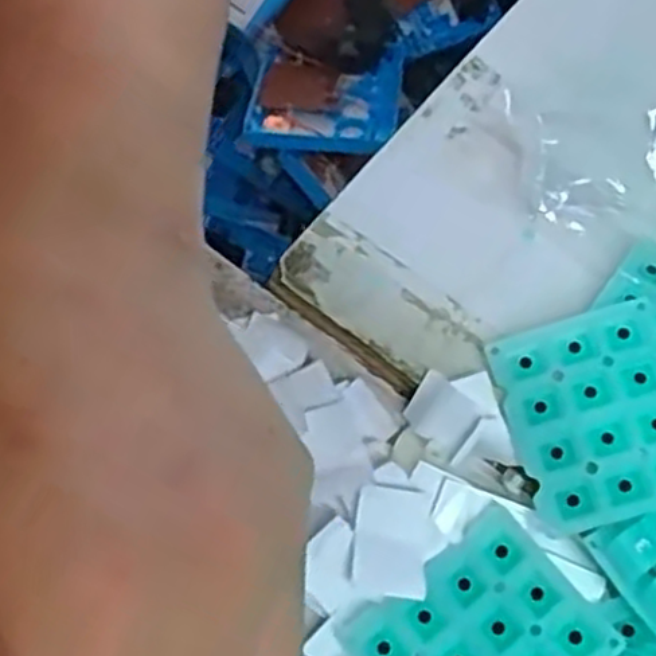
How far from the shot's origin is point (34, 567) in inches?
6.26

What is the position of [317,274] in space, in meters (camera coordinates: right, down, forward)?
(-0.003, -0.017, 0.291)

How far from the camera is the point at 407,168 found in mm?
310

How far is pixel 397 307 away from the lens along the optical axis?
0.948 ft

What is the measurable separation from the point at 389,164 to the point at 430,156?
0.015m

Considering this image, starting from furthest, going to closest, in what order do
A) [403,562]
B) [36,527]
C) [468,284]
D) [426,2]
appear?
1. [426,2]
2. [468,284]
3. [403,562]
4. [36,527]

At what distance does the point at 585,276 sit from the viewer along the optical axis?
29.6cm

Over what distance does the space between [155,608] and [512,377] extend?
14.5 centimetres

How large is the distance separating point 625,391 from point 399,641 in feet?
0.314

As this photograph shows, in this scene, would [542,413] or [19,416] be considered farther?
[542,413]

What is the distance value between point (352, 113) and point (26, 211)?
0.669 meters

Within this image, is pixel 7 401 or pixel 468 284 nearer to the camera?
pixel 7 401

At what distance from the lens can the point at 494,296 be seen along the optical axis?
11.46 inches

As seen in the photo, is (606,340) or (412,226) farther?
(412,226)

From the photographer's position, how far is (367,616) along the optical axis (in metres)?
0.258

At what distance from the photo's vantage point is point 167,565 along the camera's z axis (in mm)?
163

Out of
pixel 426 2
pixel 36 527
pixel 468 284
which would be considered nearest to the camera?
pixel 36 527

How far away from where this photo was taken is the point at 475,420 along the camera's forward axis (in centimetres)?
27.1

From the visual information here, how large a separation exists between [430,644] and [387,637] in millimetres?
12

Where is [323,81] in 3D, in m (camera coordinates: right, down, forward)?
(-0.004, -0.228, 0.852)

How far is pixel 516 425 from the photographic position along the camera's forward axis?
0.269 m

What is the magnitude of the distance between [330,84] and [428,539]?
25.66 inches

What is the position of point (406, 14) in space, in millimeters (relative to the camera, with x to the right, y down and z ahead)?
(81, -321, 940)
